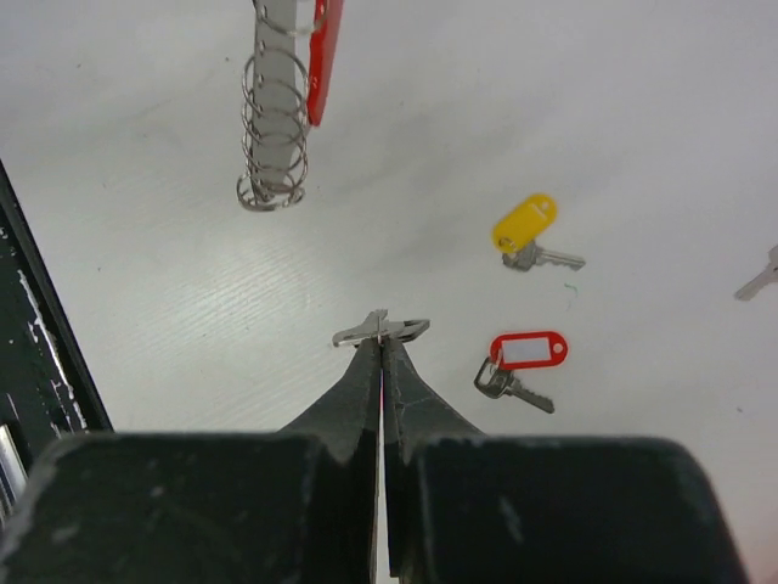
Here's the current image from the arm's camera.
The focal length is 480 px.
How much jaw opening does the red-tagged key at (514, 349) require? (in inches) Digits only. 0.9
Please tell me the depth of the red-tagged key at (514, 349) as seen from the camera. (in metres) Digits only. 0.297
